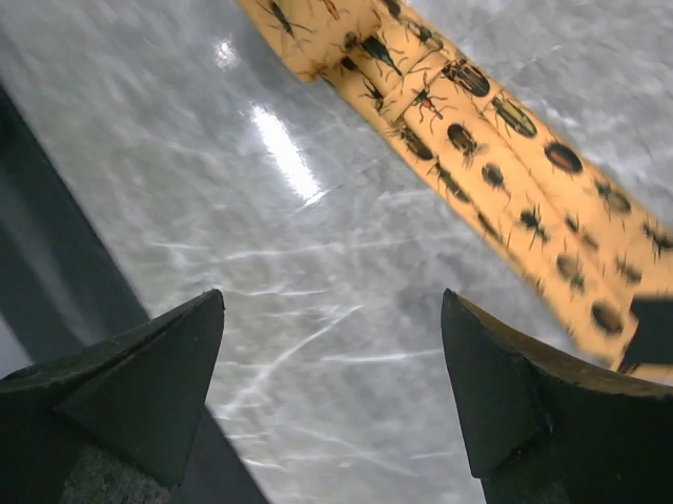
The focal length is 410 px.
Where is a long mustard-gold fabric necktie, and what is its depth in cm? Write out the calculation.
Position in the image: (587, 247)
Opposite edges: (445, 199), (529, 111)
Span in pixels = sqrt((529 - 445)^2 + (199 - 111)^2) = 122 px
Physical span ≈ 6.7 cm
Distance = focal length * physical span / span in pixels = 410 * 6.7 / 122 = 22.5 cm
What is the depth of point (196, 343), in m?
0.122
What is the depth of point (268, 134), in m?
0.271
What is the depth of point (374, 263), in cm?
27.1
